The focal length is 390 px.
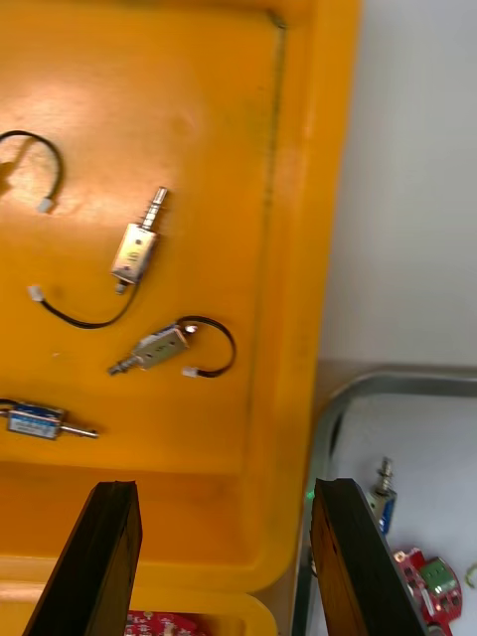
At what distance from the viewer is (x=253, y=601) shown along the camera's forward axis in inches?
7.68

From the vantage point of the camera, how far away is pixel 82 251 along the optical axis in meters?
0.221

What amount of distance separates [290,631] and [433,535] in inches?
4.47

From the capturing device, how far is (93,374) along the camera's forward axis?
0.237 m

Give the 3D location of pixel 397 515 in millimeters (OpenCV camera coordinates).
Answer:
(111, 137, 256)

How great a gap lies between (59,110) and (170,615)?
31.9 centimetres

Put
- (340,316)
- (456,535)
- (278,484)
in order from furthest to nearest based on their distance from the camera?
(456,535) → (340,316) → (278,484)

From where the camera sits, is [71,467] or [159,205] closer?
[159,205]

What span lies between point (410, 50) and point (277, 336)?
17.0 cm

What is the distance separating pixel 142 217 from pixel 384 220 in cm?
13.6

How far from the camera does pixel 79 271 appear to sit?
0.732 ft

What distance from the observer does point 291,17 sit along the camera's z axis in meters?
0.195

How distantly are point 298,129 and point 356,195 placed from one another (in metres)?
0.078

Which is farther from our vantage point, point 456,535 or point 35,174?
point 456,535

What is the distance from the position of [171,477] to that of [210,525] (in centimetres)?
4.5

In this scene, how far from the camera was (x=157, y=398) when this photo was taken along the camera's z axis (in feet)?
0.789

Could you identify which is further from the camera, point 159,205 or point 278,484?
point 159,205

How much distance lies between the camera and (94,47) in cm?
20.0

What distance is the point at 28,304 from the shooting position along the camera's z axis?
227 millimetres

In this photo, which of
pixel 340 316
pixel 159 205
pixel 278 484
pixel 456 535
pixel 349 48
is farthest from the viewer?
pixel 456 535

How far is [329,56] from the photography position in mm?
144

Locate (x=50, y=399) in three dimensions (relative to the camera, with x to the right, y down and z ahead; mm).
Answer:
(-111, 57, 240)

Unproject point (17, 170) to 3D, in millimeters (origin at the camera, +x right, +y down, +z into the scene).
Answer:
(-116, -76, 212)
